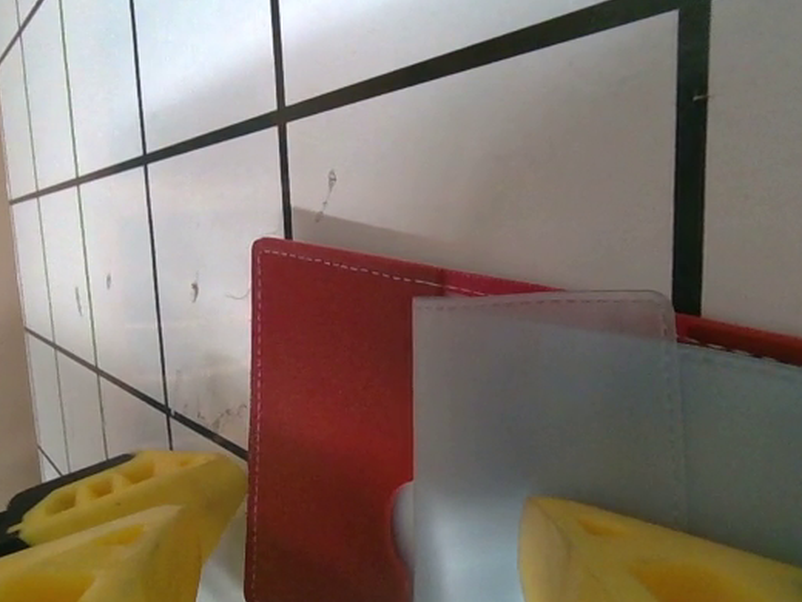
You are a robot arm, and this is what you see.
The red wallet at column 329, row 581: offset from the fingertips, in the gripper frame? Left by 5 millimeters, down by 47 millimeters and forward by 30 millimeters.
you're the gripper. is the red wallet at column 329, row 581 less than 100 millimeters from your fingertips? Yep.
